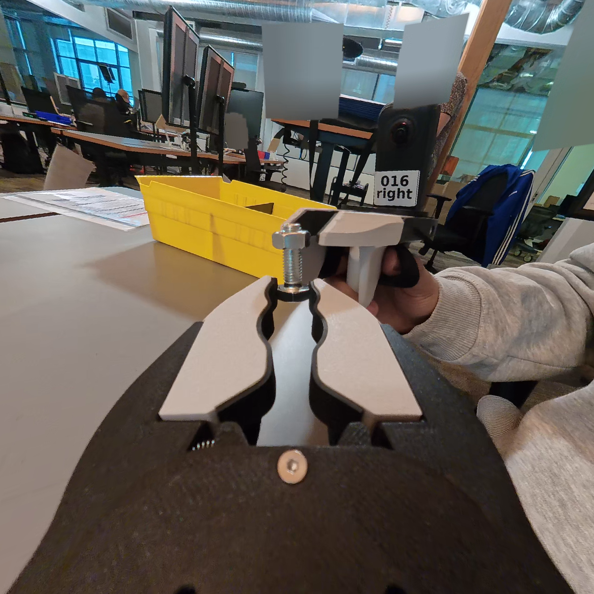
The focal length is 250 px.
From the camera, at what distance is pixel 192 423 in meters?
0.062

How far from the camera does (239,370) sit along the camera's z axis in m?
0.075

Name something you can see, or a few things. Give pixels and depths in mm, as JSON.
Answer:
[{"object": "printed sheet", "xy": [90, 204], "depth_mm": 557}, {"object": "silver nut", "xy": [290, 239], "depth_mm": 114}, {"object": "yellow bin", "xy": [208, 228], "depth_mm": 378}, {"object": "grey table", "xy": [80, 321], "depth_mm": 245}, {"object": "silver bolt", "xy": [291, 266], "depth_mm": 122}]

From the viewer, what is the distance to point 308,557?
1.55 inches

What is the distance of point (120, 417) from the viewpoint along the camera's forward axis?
0.206ft

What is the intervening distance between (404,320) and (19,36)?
8.947 m

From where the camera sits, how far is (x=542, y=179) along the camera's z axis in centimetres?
343.1

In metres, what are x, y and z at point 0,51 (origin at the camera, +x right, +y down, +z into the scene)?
(-5.522, -4.567, 4.636)

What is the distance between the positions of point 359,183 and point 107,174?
243.7cm

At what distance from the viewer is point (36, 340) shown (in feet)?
0.713

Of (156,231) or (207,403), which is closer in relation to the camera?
(207,403)

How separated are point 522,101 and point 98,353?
7.152 meters

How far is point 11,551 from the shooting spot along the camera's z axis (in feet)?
0.375

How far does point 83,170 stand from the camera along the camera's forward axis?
2.152 metres

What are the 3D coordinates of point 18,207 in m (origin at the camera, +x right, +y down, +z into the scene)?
(-0.521, -0.167, 0.467)

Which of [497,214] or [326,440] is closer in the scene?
[326,440]

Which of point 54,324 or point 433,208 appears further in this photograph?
point 433,208

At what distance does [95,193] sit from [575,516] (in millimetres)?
923
